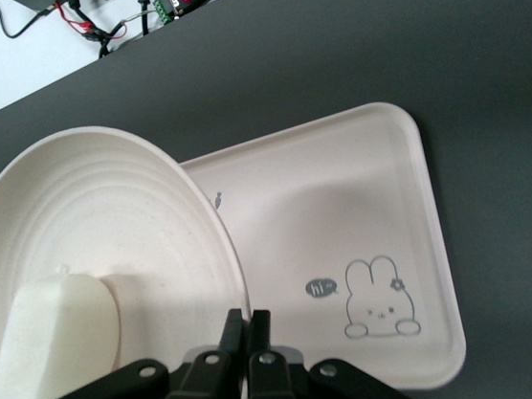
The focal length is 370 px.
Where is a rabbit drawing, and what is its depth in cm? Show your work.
Pixel: (375, 301)
Edge pixels: (378, 255), (383, 337)
Apparent size = √((383 - 378)² + (337 - 255)²) = 82 px
Actual size ≈ 6.2 cm
Depth = focal length × actual size / apparent size = 370 × 6.2 / 82 = 28.0 cm
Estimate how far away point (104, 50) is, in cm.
49.3
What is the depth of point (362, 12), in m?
0.311
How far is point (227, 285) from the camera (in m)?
0.169
